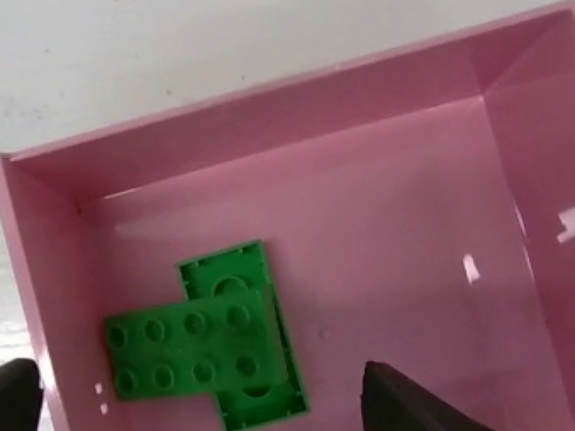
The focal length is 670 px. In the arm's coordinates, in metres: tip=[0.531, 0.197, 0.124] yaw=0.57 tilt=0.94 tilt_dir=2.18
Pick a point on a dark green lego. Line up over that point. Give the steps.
Dark green lego: pixel (214, 343)
Spot straight below the gripper: (221, 363)
Error right in the picture ≈ -0.002 m
Error up in the picture ≈ 0.007 m
Picture right, in the arm's axes = (cos(yaw), sin(yaw)) = (cos(0.57), sin(0.57)) = (0.842, 0.540)
Picture up, in the arm's axes = (-sin(yaw), cos(yaw)) = (-0.540, 0.842)
Move = error right * picture right + error up * picture up = -0.002 * (0.842, 0.540) + 0.007 * (-0.540, 0.842) = (-0.005, 0.005) m
New position = tip + move = (0.531, 0.197) + (-0.005, 0.005) = (0.526, 0.202) m
Distance to move = sqrt((-0.005)^2 + 0.005^2) = 0.007 m
Lined up to begin with (within 0.02 m)? 0.007 < 0.02, so yes
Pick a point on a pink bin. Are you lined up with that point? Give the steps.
Pink bin: pixel (433, 190)
Spot straight below the gripper: (221, 363)
Error right in the picture ≈ 0.078 m
Error up in the picture ≈ 0.064 m
Picture right, in the arm's axes = (cos(yaw), sin(yaw)) = (cos(0.57), sin(0.57)) = (0.842, 0.540)
Picture up, in the arm's axes = (-sin(yaw), cos(yaw)) = (-0.540, 0.842)
Move = error right * picture right + error up * picture up = 0.078 * (0.842, 0.540) + 0.064 * (-0.540, 0.842) = (0.031, 0.096) m
New position = tip + move = (0.531, 0.197) + (0.031, 0.096) = (0.562, 0.293) m
Distance to move = sqrt(0.031^2 + 0.096^2) = 0.101 m
Lined up (within 0.02 m)? 0.101 >= 0.02, so no
